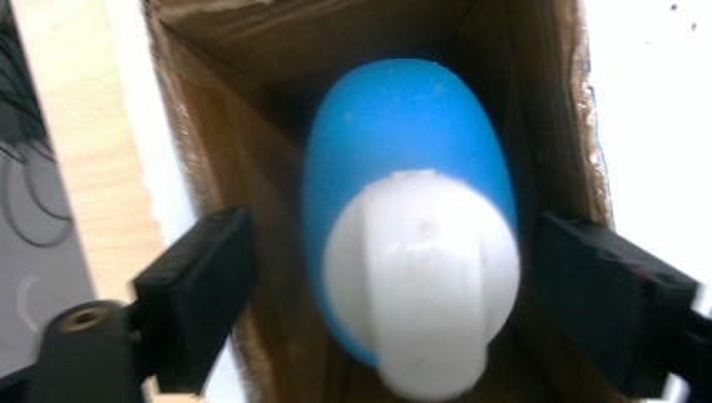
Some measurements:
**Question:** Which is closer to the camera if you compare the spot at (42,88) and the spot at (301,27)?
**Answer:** the spot at (301,27)

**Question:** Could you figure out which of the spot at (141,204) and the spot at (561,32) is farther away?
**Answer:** the spot at (141,204)

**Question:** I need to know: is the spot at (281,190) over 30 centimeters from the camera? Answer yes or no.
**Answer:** no

